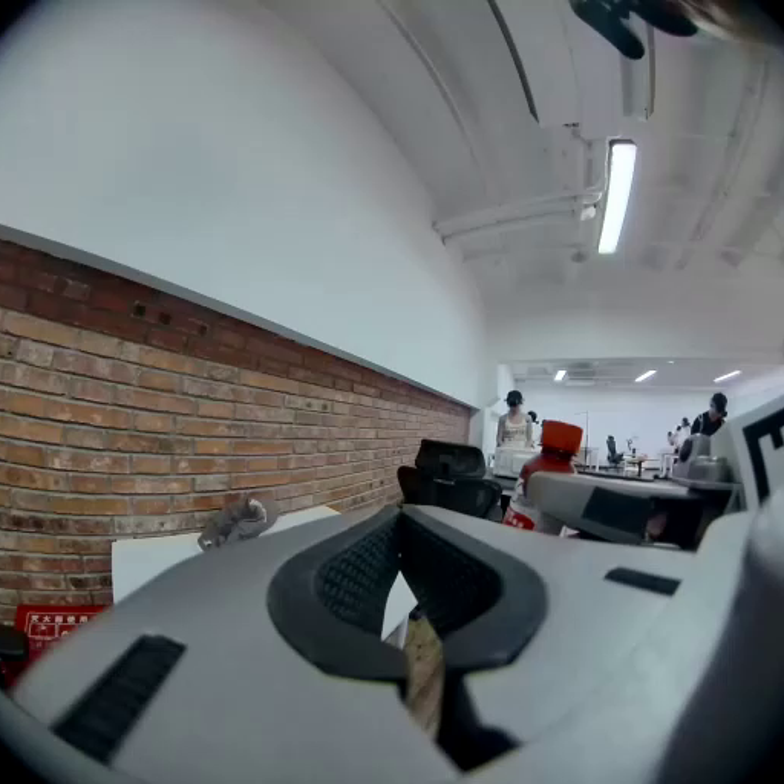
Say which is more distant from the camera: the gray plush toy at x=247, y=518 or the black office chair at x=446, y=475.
black office chair
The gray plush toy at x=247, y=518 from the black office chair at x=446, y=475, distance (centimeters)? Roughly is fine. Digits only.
80
